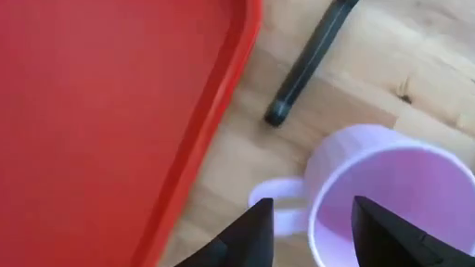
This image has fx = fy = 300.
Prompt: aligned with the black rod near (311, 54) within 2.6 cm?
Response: No.

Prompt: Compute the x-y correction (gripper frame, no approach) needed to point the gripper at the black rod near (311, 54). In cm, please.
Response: 0.7 to the right, 5.0 up

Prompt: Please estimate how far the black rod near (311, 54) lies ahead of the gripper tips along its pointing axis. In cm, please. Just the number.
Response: 11.1

